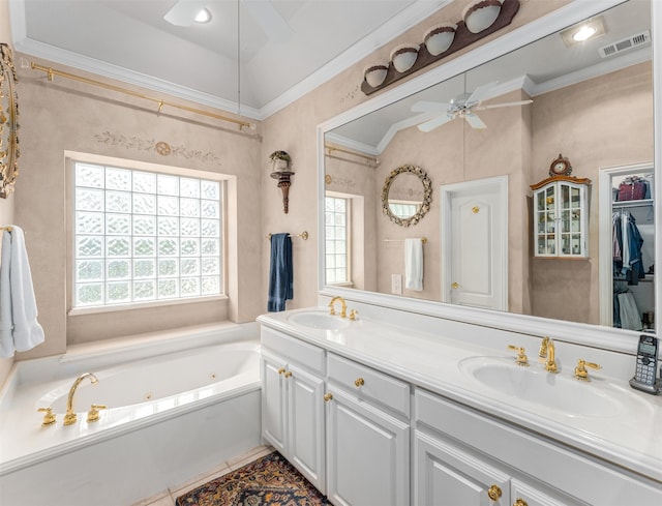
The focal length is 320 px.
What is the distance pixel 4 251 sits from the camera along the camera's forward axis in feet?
4.75

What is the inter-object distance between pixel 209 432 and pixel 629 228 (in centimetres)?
239

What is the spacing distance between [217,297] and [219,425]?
56.9 inches

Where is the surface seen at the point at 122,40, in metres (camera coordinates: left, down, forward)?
(1.56, -1.59, 2.38)

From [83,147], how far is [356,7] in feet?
7.19

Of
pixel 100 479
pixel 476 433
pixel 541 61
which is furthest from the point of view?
pixel 100 479

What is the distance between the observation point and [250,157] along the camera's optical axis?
3.23m

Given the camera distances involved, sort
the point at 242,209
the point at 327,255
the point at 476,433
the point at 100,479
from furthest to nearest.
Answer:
the point at 242,209 → the point at 327,255 → the point at 100,479 → the point at 476,433

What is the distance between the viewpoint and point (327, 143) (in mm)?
2492

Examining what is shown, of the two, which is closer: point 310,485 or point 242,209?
point 310,485

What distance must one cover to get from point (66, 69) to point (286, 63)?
1604 millimetres

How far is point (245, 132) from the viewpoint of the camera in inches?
125

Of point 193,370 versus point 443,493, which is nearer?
point 443,493

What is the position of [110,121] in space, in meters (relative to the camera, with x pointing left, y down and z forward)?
(1.73, -1.03, 2.49)

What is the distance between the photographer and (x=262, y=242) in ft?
10.9

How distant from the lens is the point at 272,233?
10.3ft

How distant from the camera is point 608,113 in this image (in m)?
1.19

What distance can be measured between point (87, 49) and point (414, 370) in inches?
121

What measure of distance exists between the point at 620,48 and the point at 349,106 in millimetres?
1507

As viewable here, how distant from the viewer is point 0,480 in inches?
56.1

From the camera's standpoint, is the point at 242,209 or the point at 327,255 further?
the point at 242,209

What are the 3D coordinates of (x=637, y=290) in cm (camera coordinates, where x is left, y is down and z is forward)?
(-111, 13, 115)

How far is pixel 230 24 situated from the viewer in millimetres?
2395
